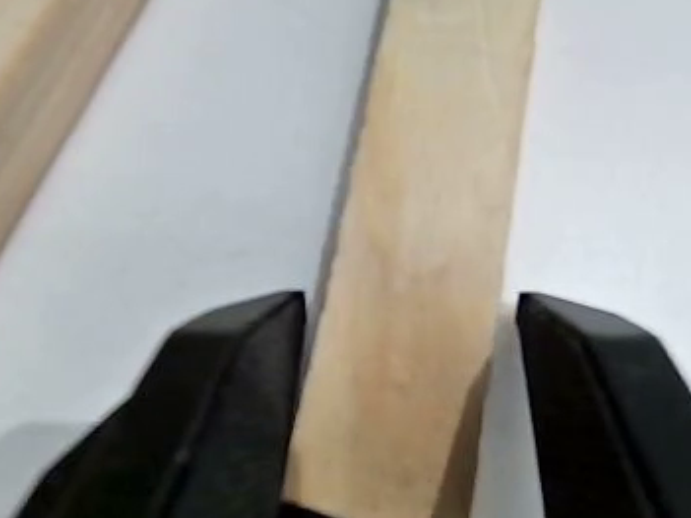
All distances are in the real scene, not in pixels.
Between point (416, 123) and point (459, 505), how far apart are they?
63 mm

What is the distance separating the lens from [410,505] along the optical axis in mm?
84

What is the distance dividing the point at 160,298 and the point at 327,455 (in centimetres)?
4.4

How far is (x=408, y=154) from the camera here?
104 mm

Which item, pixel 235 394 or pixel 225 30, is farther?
pixel 225 30

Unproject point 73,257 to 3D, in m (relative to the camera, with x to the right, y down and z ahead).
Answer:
(-0.049, 0.000, 0.113)

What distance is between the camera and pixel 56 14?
0.11m

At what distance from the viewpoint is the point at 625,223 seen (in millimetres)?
113

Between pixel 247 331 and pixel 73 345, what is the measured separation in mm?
48

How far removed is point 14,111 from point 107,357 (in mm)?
43

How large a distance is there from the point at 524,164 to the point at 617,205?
0.02 meters

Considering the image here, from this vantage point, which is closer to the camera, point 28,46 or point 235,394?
point 235,394

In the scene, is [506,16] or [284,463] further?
[506,16]

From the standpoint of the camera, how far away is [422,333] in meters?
0.09

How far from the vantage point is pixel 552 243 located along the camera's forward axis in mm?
113

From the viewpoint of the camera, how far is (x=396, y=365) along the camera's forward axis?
0.09 m

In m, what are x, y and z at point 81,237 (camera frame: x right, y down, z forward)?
(-0.048, -0.004, 0.114)

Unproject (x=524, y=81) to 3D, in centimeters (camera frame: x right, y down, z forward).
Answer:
(3.2, -3.2, 10.8)

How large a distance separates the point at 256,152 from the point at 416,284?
1.76 inches

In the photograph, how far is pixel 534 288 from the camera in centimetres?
11.0

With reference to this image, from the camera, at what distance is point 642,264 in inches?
4.34
